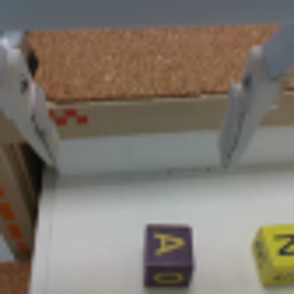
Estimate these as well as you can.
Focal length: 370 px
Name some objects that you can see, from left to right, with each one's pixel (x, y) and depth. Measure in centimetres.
cardboard box: [19, 201], 35.3 cm
cardboard box: [78, 120], 27.9 cm
purple letter cube: [169, 246], 27.1 cm
yellow letter cube: [274, 246], 27.4 cm

